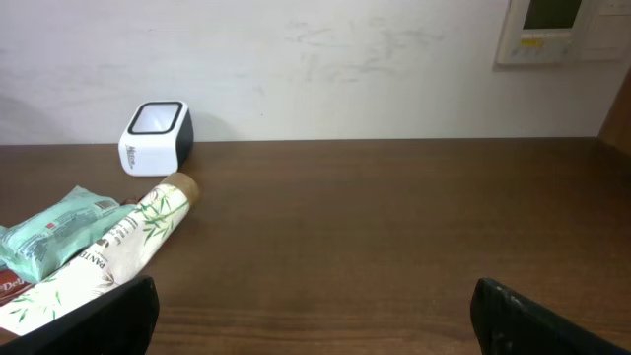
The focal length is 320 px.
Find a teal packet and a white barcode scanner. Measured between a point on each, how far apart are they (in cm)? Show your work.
Teal packet: pixel (42, 242), depth ≈ 28.6 cm
White barcode scanner: pixel (156, 139), depth ≈ 49.1 cm
Difference across the image ≈ 11.6 cm
Depth difference = 49.1 − 28.6 = 20.5 cm
Total distance = √(difference across the image² + depth difference²) = √(11.6² + 20.5²) = 23.6 cm
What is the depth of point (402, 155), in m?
0.57
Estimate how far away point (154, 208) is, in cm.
35.0
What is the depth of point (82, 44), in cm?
54.8
